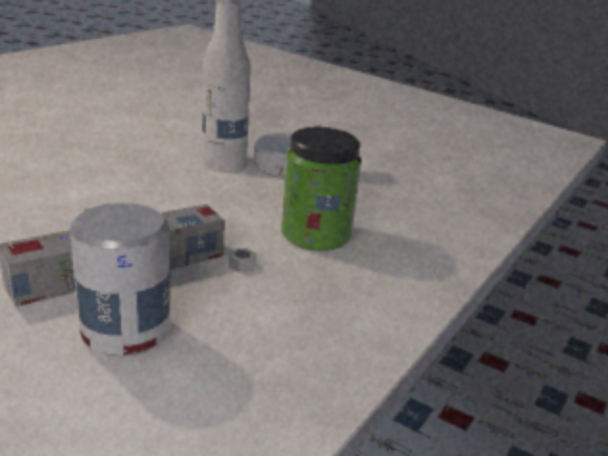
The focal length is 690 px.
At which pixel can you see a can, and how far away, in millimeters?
(122,278), 549 millimeters

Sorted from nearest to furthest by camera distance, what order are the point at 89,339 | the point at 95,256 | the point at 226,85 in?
the point at 95,256
the point at 89,339
the point at 226,85

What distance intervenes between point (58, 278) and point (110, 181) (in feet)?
0.837

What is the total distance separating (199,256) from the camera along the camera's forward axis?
725 mm

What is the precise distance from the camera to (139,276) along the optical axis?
55.4 centimetres

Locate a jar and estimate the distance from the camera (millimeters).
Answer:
[320, 187], 726 millimeters

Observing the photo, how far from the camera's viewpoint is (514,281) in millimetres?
2126

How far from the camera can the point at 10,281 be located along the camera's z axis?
629 mm

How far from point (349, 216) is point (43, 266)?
309 millimetres

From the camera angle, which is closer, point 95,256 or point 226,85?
point 95,256

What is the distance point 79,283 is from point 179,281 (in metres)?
0.141

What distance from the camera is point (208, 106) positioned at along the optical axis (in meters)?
0.899

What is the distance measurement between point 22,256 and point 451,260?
1.434 feet

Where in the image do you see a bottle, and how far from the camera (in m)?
(226, 89), 0.881 m

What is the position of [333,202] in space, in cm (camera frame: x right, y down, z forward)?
(3.2, -2.7, 73.6)

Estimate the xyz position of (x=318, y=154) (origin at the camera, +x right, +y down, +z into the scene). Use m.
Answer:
(0.016, -0.075, 0.713)

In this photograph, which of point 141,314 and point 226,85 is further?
point 226,85

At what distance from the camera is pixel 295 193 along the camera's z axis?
742 mm

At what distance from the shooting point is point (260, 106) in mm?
1189

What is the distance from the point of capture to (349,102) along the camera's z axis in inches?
49.45
